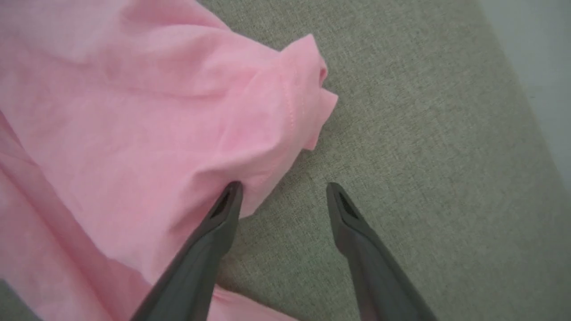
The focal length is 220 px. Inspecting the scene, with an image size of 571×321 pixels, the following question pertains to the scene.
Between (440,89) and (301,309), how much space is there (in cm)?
18.4

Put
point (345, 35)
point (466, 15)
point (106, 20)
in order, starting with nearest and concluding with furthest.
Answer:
point (106, 20)
point (345, 35)
point (466, 15)

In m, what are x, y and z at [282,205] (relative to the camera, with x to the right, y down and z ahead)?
(-0.001, 0.029, 0.136)

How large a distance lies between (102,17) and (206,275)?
138 millimetres

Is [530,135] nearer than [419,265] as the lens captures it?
No

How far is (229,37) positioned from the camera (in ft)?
0.385

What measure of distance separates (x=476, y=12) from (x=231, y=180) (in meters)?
0.246

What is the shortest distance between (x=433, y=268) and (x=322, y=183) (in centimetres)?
10.3

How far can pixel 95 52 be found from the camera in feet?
0.351

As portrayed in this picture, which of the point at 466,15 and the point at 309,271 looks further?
the point at 466,15

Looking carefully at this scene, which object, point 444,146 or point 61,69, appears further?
point 444,146

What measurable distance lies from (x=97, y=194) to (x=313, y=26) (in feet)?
0.528

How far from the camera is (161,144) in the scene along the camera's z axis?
0.115 m

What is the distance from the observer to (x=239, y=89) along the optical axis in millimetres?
116

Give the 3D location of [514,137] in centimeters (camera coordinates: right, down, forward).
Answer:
(19.4, -1.8, 17.6)

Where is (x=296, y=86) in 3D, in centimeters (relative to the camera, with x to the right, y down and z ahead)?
(0.6, -3.3, 10.0)

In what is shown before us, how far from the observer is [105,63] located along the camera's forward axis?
0.361 ft

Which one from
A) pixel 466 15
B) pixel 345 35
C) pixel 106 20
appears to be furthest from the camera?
pixel 466 15

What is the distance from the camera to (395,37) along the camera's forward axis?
15.7cm

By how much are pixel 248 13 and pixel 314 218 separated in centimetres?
13.8

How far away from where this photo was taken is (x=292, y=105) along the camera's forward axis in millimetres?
99

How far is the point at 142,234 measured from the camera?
0.347ft

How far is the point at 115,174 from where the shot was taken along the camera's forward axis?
0.364 ft
